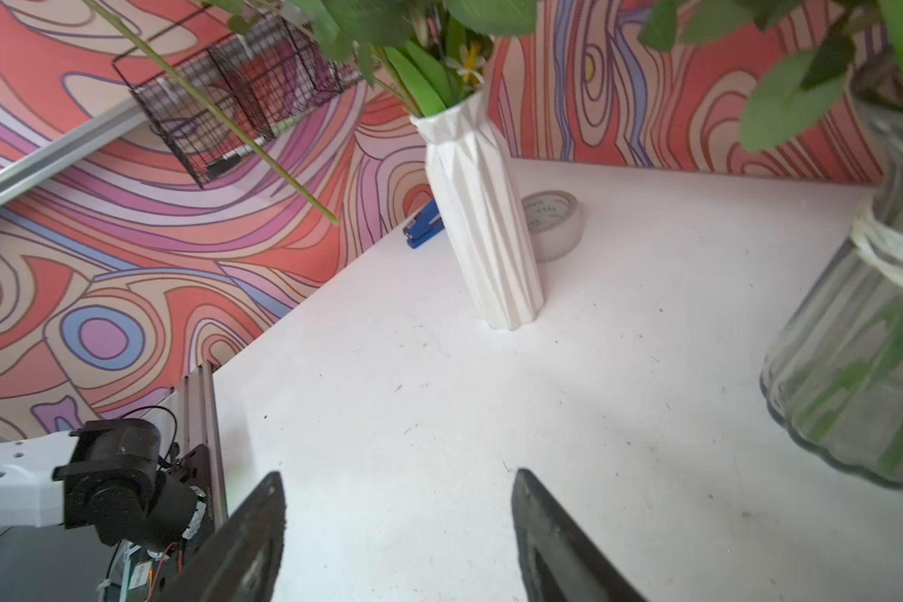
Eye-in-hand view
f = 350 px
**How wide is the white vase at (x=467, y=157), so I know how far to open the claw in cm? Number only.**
7.9

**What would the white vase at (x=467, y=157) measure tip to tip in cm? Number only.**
23.7

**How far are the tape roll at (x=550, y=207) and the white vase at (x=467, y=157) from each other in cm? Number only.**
23.0

